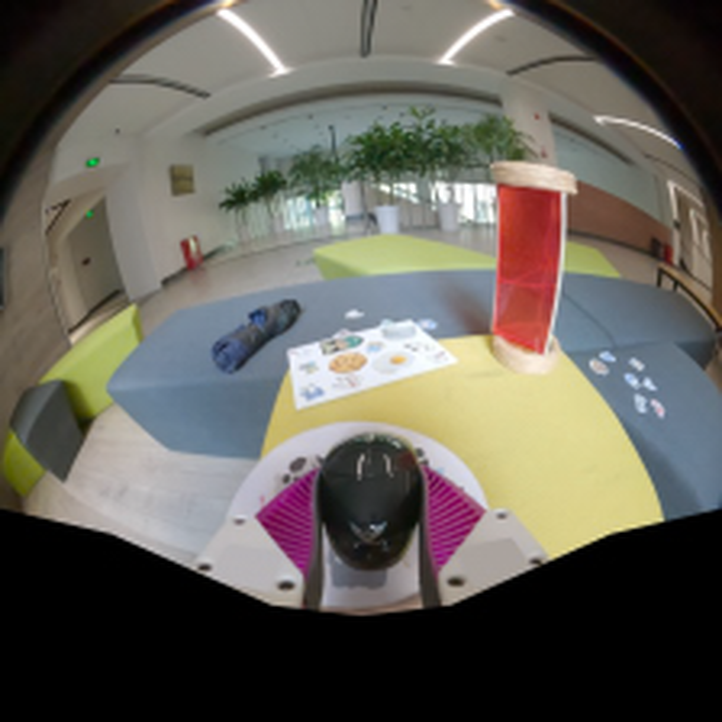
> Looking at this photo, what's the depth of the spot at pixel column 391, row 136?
It's about 2789 millimetres away.
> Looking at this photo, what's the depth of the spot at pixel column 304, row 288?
It's about 808 millimetres away.
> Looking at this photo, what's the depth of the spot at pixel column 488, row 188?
It's about 3857 millimetres away.
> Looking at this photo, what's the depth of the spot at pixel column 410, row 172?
It's about 3241 millimetres away.
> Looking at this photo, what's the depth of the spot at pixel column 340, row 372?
It's about 367 millimetres away.
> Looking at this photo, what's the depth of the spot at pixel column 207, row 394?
It's about 521 millimetres away.
